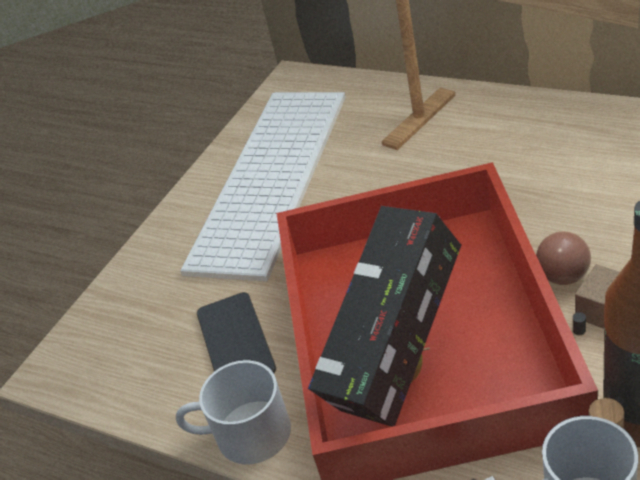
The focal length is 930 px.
**Find the distance between the box at column 386, row 315 and the cap at column 579, row 323. (Unit: mm) Number only.**
260

**Of the ball at column 564, row 257 and the keyboard at column 264, row 187, which one is farther from the camera?**
keyboard

**In terms of depth, which comes first from the camera: the cap at column 579, row 323 or the spot at column 432, row 106?**
cap at column 579, row 323

**Which sits closer to the camera, the spot at column 482, row 193 or the spot at column 318, row 401, in this frame?**
spot at column 318, row 401

**Now determine: the spot at column 73, row 437 or the box at column 386, row 315, which is farther from the camera?**
spot at column 73, row 437

**Next: the spot at column 128, row 233 or the spot at column 594, row 301, which is closer to the camera?**
spot at column 594, row 301

**What is the depth value of the spot at column 427, row 318, in mm? Number only.**
1021

